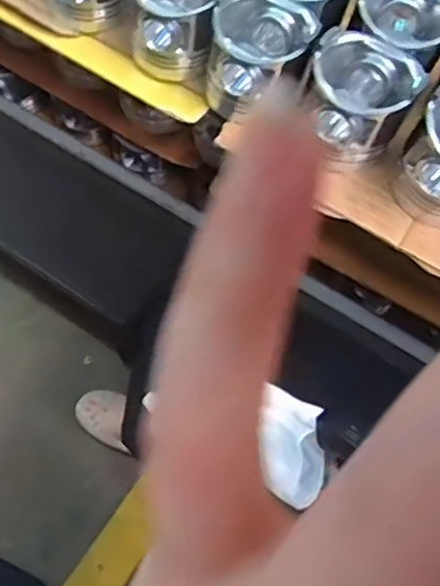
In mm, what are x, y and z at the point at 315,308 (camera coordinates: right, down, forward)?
(93, 14, 622)

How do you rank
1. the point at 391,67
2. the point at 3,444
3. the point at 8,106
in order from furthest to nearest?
1. the point at 3,444
2. the point at 8,106
3. the point at 391,67

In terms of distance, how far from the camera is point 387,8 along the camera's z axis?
0.545 metres

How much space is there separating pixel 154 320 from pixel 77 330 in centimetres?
47.8

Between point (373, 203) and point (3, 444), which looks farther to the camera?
point (3, 444)

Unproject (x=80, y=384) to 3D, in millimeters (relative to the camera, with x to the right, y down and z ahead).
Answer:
(-266, 173, 1154)

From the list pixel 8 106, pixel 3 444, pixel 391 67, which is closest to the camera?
pixel 391 67

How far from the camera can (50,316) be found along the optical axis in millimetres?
1268

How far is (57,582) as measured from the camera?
40.47 inches

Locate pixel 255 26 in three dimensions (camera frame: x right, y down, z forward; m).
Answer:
(0.030, -0.230, 0.522)

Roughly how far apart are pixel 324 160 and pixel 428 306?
17.3 cm

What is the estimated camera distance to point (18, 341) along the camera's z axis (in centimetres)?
126.3

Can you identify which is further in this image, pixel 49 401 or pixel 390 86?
pixel 49 401

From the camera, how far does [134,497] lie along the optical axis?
1093 millimetres

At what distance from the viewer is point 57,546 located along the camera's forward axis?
41.31 inches

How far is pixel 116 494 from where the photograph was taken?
109.2cm

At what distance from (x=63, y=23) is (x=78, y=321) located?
78.2 cm

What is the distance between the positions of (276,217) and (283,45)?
161 millimetres

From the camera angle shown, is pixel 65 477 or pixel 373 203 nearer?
pixel 373 203

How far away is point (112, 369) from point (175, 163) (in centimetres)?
63.8

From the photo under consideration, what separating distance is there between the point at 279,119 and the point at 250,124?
0.097 ft

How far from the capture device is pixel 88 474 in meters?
1.095

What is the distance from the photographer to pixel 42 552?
3.415ft
